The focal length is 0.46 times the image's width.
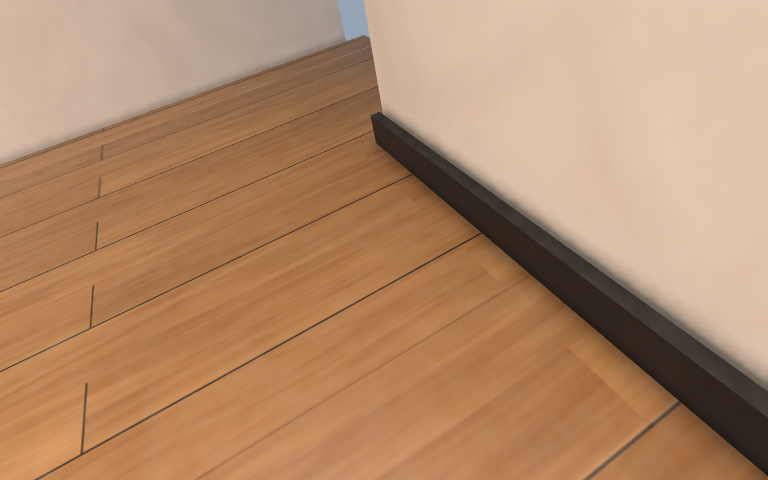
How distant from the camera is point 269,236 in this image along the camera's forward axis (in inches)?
35.19

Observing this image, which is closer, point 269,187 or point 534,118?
point 534,118

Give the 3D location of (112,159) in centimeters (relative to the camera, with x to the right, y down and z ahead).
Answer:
(-98.3, -29.2, 132.5)

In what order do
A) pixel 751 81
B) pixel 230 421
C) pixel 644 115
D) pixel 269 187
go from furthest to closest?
1. pixel 269 187
2. pixel 230 421
3. pixel 644 115
4. pixel 751 81

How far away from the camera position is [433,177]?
87.4 cm

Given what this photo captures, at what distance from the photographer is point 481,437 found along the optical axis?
0.520m

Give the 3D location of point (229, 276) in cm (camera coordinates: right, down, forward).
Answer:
(-34.7, 8.2, 82.1)

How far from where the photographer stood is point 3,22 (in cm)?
124.3

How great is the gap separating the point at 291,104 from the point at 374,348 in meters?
1.098

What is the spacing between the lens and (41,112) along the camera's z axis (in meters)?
1.424

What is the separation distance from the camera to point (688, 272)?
0.456 m

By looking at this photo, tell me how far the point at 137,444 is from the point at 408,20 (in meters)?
0.907

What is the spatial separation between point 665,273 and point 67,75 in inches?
76.69

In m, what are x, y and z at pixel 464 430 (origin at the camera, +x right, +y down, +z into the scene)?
(0.117, 0.276, 0.530)

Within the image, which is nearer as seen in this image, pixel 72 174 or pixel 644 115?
pixel 644 115

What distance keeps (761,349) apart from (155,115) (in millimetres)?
1916

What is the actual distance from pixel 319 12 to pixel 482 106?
139.9 cm

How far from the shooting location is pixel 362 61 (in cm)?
160.0

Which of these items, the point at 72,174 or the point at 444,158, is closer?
the point at 444,158

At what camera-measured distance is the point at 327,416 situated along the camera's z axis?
0.574 metres

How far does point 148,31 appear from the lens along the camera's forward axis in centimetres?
143.9

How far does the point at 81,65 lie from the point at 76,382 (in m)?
1.310

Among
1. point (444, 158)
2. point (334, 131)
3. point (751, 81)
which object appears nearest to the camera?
point (751, 81)
